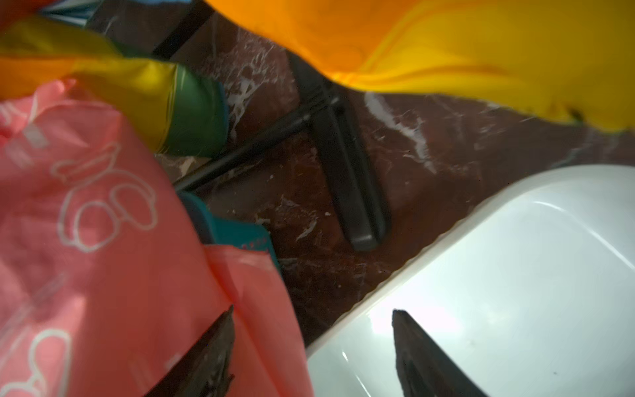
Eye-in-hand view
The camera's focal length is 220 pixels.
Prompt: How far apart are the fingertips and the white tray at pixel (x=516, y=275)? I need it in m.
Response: 0.159 m

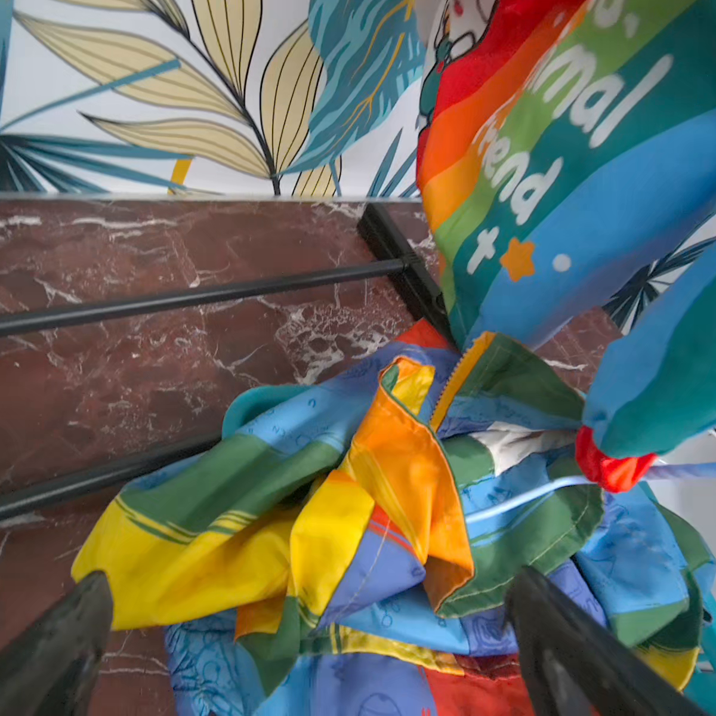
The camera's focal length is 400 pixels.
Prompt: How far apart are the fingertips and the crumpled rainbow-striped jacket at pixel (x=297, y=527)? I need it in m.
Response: 0.072 m

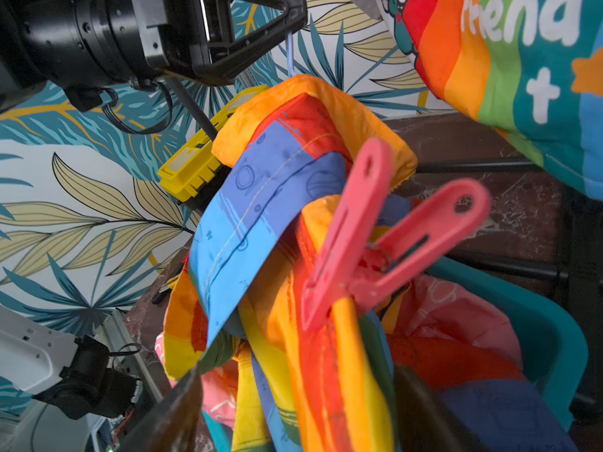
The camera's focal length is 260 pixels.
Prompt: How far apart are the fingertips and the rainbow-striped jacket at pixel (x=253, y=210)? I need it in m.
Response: 0.081 m

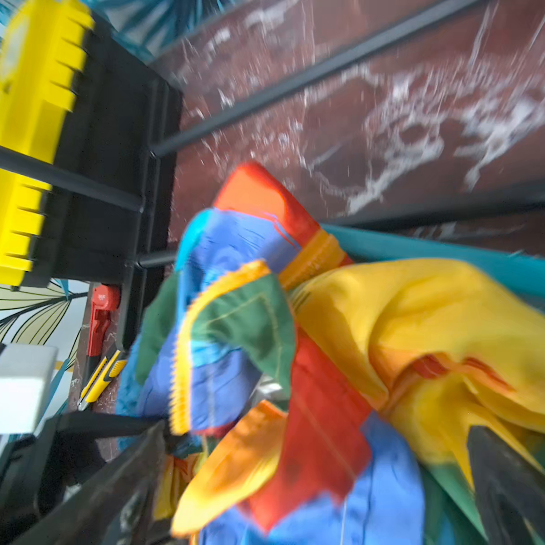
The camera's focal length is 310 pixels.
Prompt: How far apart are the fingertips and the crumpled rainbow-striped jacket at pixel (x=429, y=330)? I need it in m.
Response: 0.055 m

